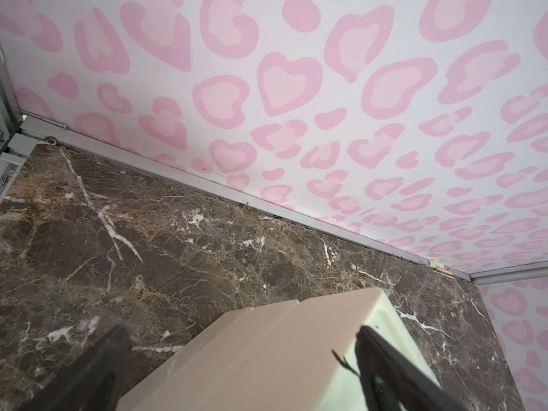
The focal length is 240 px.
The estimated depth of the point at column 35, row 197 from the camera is 9 inches.
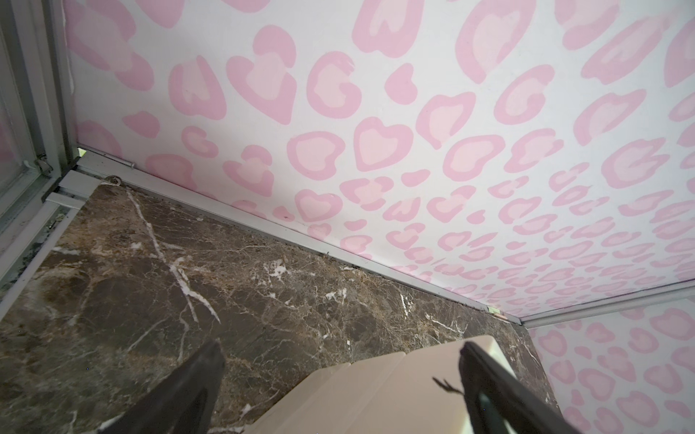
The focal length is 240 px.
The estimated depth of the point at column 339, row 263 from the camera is 16 inches.
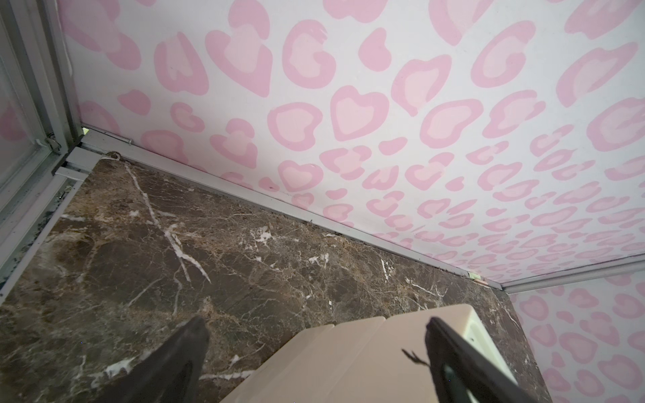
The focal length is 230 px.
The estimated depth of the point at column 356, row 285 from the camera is 16 inches.
